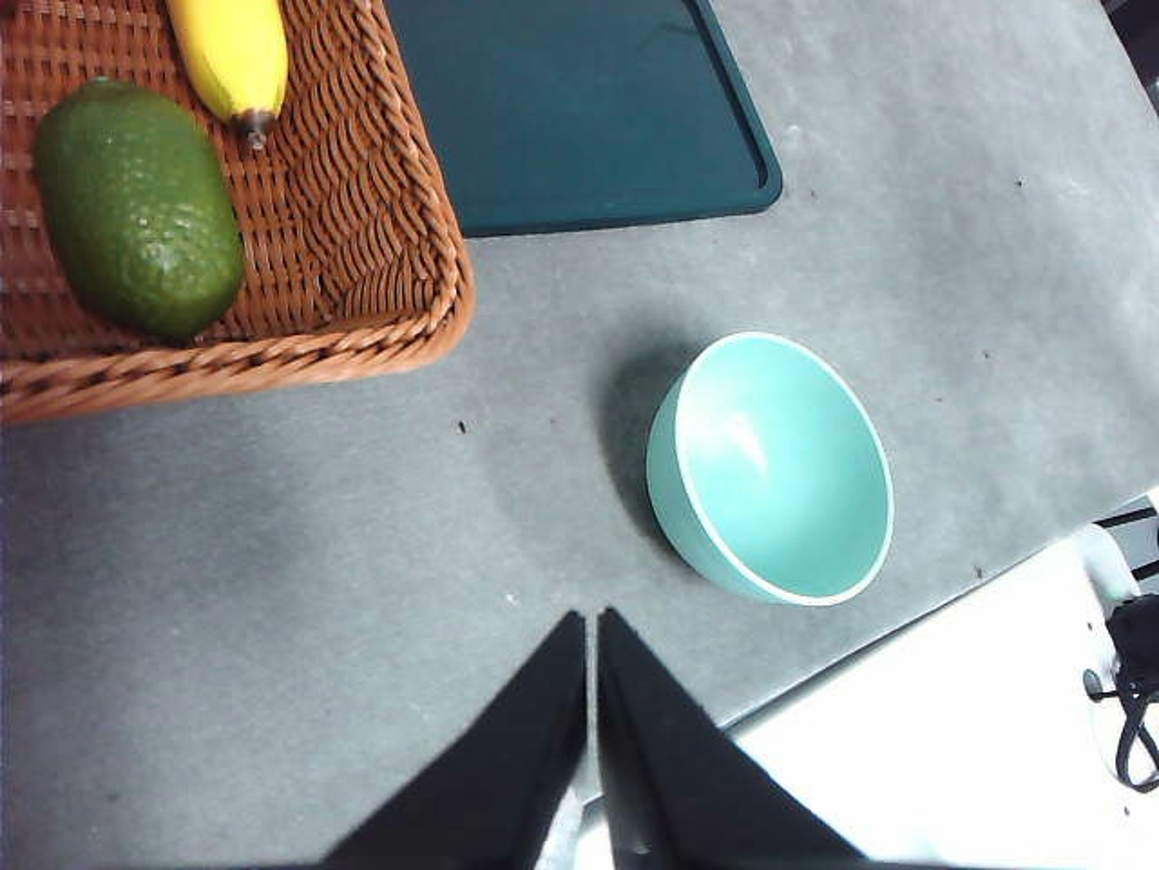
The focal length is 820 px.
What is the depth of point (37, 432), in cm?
26.1
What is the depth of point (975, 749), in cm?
43.2
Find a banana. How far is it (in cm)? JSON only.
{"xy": [236, 53], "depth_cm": 28.8}
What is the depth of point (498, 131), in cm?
39.8
